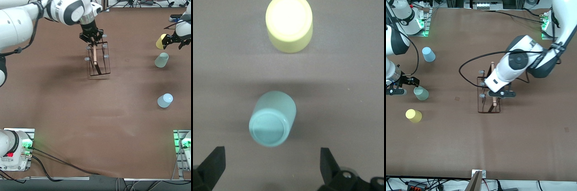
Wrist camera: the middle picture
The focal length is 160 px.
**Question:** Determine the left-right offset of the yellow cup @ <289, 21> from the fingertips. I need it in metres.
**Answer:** right 0.017

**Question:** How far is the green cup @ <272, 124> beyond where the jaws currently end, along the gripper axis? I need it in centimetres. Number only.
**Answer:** 5.6

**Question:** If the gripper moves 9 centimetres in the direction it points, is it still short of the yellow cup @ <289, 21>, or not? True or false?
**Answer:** false

